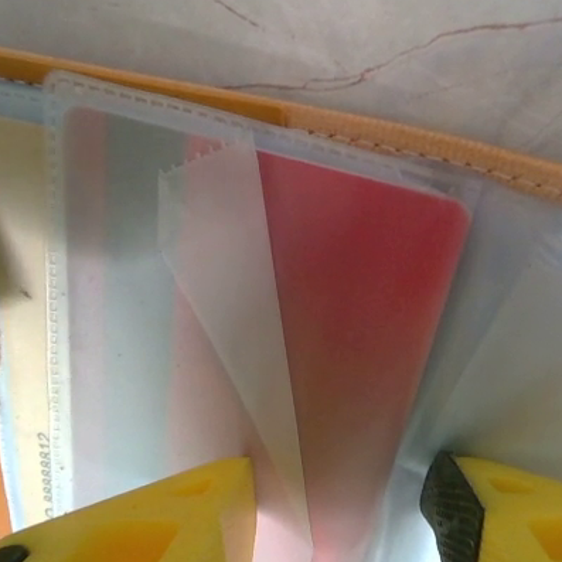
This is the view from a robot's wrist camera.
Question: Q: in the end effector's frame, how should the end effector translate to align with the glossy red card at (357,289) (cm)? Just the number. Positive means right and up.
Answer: [0, 4]

